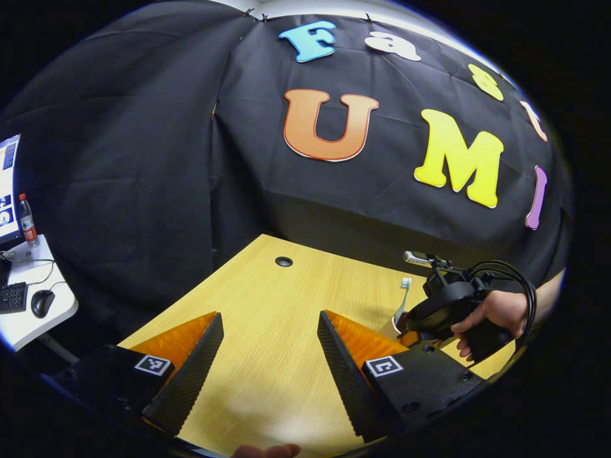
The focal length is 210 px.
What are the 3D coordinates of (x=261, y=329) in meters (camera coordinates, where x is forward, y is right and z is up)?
(0.318, -0.074, -0.206)

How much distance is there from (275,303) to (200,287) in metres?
0.17

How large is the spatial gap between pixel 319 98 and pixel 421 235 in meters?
0.61

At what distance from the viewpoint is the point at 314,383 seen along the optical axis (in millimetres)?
227

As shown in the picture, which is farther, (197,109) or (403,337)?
(197,109)

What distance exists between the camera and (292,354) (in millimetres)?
279

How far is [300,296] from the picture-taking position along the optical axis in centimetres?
44.0

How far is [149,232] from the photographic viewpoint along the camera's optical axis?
19.55 inches

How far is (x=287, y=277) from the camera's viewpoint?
1.657 ft

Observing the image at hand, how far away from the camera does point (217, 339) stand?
0.12 meters

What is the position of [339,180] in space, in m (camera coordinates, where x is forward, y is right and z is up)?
(0.615, 0.109, 0.172)

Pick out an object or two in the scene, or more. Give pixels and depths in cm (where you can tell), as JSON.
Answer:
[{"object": "light wooden desk", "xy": [266, 298], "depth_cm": 40.7}, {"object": "bottle", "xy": [27, 221]}, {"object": "white side table", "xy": [37, 317]}, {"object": "keyboard", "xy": [5, 298]}]

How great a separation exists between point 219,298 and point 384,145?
0.65 meters

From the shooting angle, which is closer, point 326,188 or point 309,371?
point 309,371

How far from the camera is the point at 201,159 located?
0.60 metres

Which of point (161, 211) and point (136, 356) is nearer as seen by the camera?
point (136, 356)

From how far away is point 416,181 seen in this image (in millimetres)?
556

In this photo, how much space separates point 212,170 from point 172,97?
0.35m
